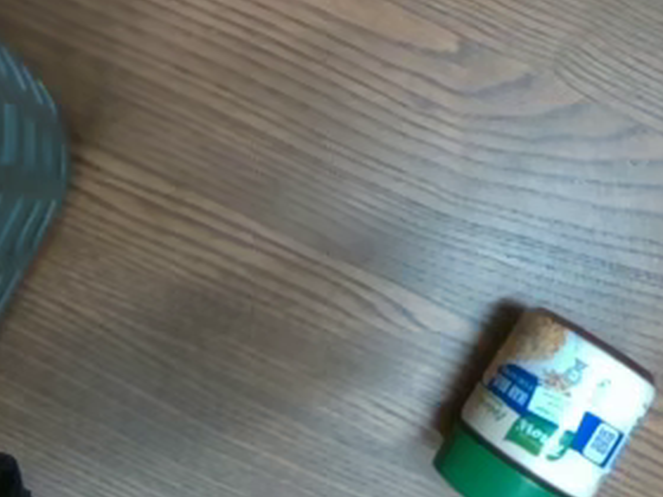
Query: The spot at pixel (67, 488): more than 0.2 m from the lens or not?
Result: yes
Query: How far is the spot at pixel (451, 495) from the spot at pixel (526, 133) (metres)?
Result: 0.180 m
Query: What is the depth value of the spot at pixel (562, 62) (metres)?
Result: 0.368 m
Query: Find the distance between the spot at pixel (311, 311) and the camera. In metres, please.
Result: 0.370 m
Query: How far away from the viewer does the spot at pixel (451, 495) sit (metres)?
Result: 0.371 m
